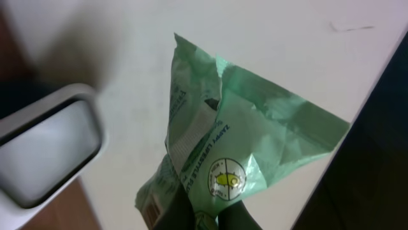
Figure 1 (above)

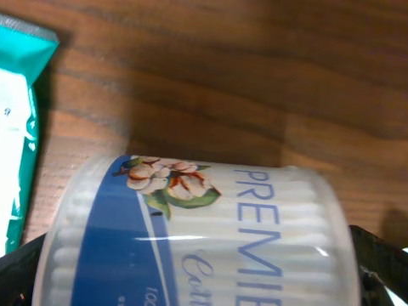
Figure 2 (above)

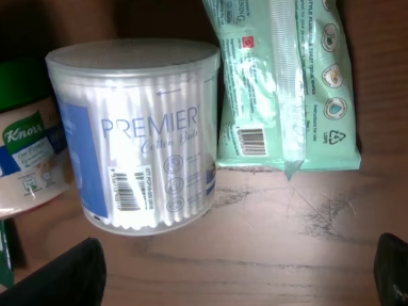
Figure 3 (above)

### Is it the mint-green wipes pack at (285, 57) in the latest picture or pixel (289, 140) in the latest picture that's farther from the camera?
Pixel (289, 140) in the latest picture

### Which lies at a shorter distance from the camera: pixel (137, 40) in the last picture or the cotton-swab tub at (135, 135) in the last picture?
The cotton-swab tub at (135, 135) in the last picture

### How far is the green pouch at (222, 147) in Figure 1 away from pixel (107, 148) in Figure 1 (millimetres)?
265 millimeters

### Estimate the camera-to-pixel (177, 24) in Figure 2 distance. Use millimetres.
129 millimeters

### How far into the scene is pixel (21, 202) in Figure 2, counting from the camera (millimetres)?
131 millimeters

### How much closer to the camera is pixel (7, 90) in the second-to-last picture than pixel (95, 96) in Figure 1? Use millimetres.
71 millimeters

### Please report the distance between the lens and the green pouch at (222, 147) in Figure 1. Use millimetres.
71 millimeters

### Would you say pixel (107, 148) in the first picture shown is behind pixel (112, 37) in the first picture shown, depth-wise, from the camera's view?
Yes

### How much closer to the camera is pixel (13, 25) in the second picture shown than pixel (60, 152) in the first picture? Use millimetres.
54 millimeters

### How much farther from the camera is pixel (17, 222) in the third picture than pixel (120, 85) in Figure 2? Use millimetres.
171 millimeters

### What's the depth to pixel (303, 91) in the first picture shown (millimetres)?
220 millimeters

